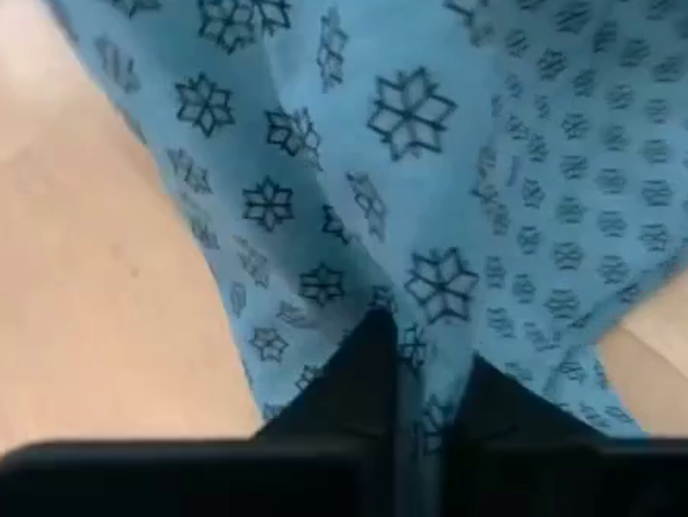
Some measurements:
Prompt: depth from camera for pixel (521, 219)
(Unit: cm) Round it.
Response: about 19 centimeters

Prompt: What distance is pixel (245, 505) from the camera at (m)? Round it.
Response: about 0.04 meters

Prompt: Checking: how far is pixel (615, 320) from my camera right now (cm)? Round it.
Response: about 17 centimeters

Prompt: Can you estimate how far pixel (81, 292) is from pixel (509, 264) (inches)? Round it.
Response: about 7 inches

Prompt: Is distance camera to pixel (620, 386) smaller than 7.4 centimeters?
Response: no

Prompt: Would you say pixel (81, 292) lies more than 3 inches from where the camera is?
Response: yes

